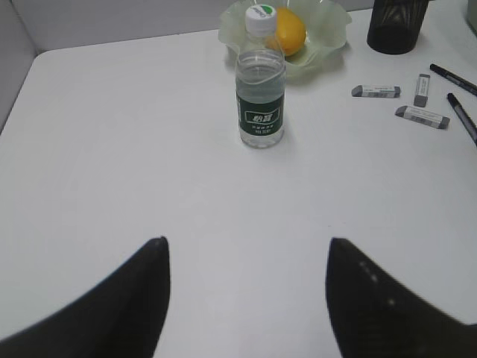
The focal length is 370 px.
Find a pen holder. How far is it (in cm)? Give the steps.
Pixel: (396, 19)
Edge pixels: (371, 19), (419, 29)
Span in the image = sqrt((419 - 371)**2 + (29 - 19)**2) = 49 px
Physical span ~ 7.5 cm
Depth = focal length * physical span / span in the image = 370 * 7.5 / 49 = 56.6 cm
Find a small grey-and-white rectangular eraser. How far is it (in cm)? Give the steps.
Pixel: (363, 89)
Edge pixels: (352, 90), (400, 92)
Span in the image = sqrt((400 - 352)**2 + (92 - 90)**2) = 48 px
Physical span ~ 6.6 cm
Depth = focal length * physical span / span in the image = 370 * 6.6 / 48 = 50.9 cm
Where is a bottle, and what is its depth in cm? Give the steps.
Pixel: (261, 76)
Edge pixels: (235, 76), (285, 76)
Span in the image = 285 - 235 = 50 px
Physical span ~ 5.5 cm
Depth = focal length * physical span / span in the image = 370 * 5.5 / 50 = 40.7 cm
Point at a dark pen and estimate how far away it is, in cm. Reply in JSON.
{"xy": [469, 124], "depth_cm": 47.7}
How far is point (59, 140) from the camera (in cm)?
51.6
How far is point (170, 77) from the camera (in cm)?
60.0
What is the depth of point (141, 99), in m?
0.566
